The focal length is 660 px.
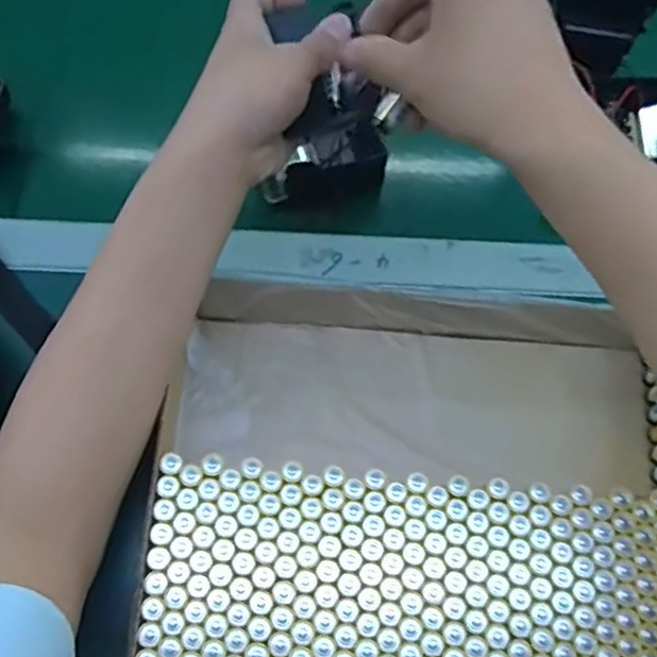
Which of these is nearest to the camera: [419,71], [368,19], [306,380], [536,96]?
[536,96]

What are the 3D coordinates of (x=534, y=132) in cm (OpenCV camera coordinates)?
(9.5, -8.8, 32.8)

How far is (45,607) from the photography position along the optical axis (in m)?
0.31

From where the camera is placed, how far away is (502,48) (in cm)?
33.3

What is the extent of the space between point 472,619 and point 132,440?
0.735 ft

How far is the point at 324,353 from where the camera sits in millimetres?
474

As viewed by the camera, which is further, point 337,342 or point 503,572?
point 337,342

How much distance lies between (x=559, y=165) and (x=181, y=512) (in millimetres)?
273

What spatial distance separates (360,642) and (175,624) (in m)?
0.11

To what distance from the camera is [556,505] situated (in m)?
0.39

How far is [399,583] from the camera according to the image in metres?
0.37

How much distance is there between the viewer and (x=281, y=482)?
0.39 metres

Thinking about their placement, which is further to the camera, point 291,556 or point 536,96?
point 291,556

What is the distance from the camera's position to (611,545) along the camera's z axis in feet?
1.25

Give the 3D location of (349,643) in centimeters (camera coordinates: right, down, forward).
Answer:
(1.2, 17.8, 35.3)

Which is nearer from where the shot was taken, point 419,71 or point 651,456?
point 419,71

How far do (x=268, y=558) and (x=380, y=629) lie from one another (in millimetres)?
75

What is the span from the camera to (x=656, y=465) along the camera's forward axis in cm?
44.5

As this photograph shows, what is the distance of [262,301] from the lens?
457 mm

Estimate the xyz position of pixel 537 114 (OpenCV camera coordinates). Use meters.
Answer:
(0.096, -0.096, 0.327)

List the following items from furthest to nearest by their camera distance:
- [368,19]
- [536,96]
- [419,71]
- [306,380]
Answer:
[306,380], [368,19], [419,71], [536,96]

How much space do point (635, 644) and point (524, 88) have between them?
30.0cm

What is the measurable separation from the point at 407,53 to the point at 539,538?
27.6 cm
